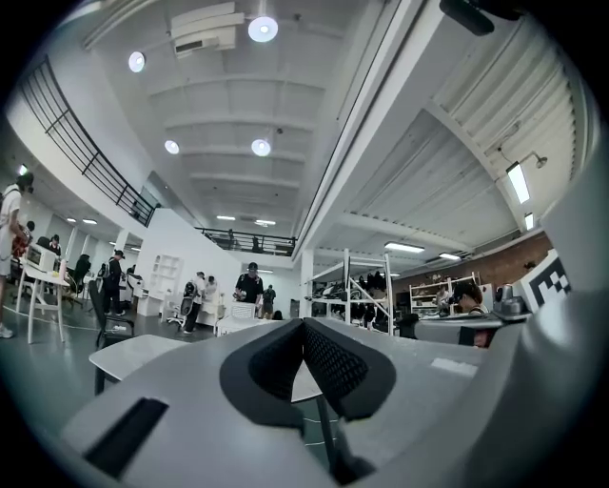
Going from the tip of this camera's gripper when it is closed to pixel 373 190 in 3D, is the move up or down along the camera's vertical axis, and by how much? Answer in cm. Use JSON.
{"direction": "up", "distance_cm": 88.8}

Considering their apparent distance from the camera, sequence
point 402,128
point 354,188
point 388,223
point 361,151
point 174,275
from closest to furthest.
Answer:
1. point 402,128
2. point 361,151
3. point 354,188
4. point 388,223
5. point 174,275

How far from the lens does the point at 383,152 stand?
1103 millimetres

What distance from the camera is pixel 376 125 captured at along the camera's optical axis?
90.1cm

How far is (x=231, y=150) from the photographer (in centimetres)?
478.2

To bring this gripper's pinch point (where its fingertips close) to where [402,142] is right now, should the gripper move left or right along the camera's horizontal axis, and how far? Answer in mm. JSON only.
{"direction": "right", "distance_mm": 1067}

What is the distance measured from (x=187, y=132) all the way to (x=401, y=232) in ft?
25.059

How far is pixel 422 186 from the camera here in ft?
5.649

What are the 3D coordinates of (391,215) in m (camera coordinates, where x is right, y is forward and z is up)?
(1.682, 2.506, 0.578)

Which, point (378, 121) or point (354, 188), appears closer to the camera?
point (378, 121)

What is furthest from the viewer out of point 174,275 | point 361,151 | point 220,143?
point 220,143

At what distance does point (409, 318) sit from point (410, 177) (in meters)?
2.305

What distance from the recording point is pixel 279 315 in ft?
21.146

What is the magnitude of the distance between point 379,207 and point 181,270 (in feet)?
17.772

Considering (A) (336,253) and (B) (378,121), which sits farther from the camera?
(A) (336,253)

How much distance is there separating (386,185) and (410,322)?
228.2 centimetres

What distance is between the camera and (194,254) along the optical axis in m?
3.893

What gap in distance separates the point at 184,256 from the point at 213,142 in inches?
173.33

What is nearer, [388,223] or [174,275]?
[388,223]

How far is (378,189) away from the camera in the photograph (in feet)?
6.326

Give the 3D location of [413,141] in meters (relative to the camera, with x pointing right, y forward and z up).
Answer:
(1.206, 1.157, 1.154)

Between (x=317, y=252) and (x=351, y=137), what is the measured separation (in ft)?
10.863

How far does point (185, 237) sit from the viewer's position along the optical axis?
3.960 metres

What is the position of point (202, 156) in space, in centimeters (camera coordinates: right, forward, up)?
(-435.4, 481.8, 380.4)

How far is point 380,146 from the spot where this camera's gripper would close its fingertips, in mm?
1485

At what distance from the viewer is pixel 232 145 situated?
4.588 metres

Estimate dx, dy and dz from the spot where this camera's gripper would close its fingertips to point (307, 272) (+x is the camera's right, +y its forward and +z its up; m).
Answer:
(0.081, 3.489, -0.612)
